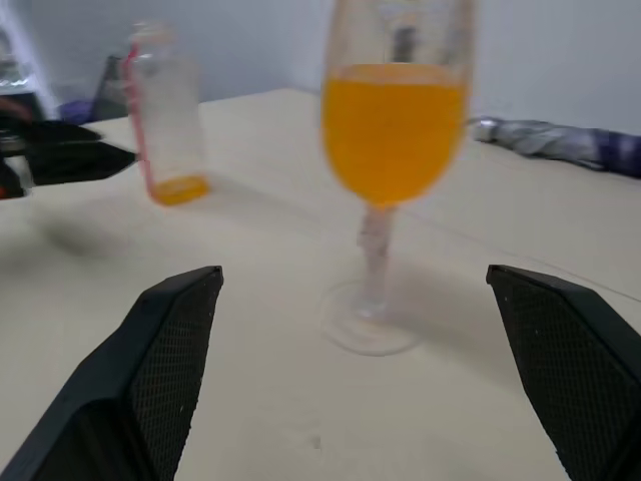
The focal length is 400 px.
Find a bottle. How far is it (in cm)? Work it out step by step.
Position in the image: (161, 89)
Edges: (150, 23), (180, 204)
Apparent size = sqrt((180 - 150)^2 + (204 - 23)^2) = 183 px
Physical size ≈ 16.6 cm
Depth = focal length * physical size / apparent size = 400 * 16.6 / 183 = 36.3 cm
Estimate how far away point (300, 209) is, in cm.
39.3
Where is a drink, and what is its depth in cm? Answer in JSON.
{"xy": [395, 115], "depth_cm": 16.9}
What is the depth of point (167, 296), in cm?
7.5
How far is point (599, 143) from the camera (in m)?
0.490
